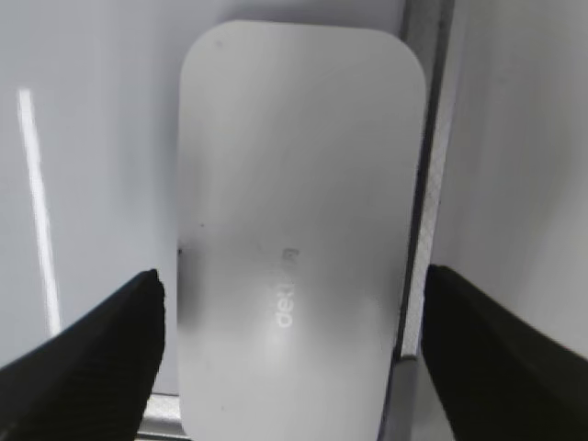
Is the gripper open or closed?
It is open
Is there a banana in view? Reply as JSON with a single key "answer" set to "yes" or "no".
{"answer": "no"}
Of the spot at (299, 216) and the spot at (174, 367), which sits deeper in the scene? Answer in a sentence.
Looking at the spot at (299, 216) and the spot at (174, 367), the one further back is the spot at (174, 367).
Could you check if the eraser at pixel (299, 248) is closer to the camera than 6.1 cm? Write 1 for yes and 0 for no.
0
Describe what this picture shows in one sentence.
A pale grey, rounded rectangular object with small lettering on it lies on a light surface between two dark gripper fingers, beside a grey strip.
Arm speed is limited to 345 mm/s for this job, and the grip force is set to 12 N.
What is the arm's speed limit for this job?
345 mm/s
